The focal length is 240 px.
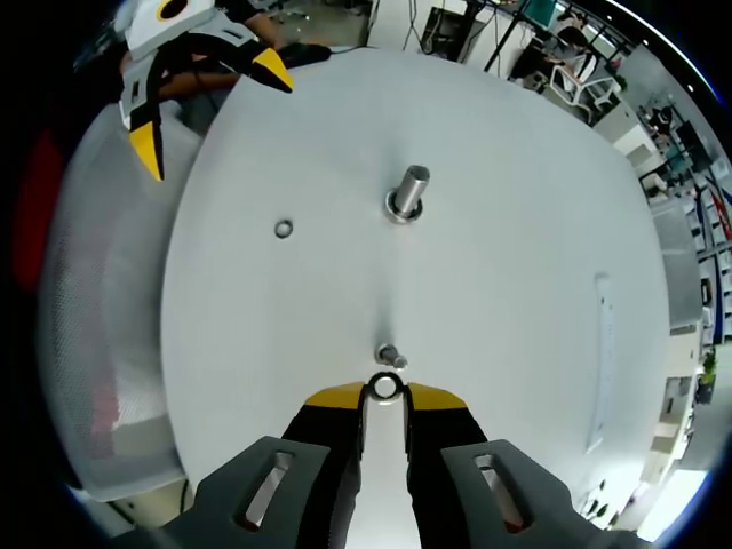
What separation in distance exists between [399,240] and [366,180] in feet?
0.24

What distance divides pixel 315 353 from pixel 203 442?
0.554 feet

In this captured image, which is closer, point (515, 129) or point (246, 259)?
point (246, 259)

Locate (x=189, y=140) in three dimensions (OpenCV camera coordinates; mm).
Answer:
(-243, -181, 208)

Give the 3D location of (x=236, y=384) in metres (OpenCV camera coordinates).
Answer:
(-0.127, 0.097, 0.181)

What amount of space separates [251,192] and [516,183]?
0.32m

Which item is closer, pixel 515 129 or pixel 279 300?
pixel 279 300

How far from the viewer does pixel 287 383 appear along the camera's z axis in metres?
0.19

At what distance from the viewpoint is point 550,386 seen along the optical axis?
21.8 cm

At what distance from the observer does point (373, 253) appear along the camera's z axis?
222 mm

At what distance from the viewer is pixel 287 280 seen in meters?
0.21

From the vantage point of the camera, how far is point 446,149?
0.856 feet

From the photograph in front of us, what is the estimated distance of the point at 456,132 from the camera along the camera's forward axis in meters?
0.27

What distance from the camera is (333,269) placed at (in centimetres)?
21.4

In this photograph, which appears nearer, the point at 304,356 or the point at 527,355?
the point at 304,356

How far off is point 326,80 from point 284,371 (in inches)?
15.15

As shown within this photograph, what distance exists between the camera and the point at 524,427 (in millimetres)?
204
